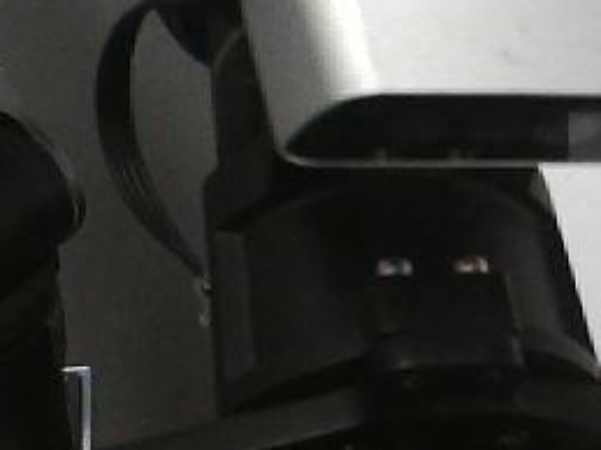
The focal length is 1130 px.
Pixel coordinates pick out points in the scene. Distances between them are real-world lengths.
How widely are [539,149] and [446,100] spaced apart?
2.1 centimetres

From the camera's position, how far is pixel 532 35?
0.14 meters

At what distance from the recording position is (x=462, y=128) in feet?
0.47

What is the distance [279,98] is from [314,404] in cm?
4.3

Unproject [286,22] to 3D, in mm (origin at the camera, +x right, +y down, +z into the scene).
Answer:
(-1, -24, 140)

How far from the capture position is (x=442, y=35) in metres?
0.14

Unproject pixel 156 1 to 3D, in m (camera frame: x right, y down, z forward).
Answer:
(-0.028, -0.045, 0.237)

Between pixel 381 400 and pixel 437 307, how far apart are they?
0.01 metres

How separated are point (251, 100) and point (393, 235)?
0.137 feet

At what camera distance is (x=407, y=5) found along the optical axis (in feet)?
0.44

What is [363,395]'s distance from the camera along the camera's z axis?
0.520 ft

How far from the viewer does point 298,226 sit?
0.587 feet

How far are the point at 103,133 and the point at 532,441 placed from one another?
141 millimetres

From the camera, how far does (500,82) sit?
0.14 meters

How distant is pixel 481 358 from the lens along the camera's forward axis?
154mm

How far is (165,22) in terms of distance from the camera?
23.8cm

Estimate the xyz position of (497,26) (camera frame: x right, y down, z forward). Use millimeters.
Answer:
(24, -24, 137)
